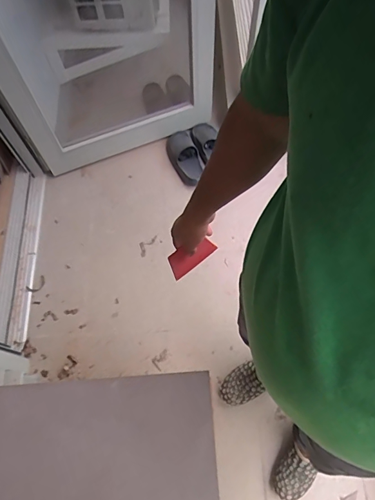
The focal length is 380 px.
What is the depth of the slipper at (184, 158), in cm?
157.3
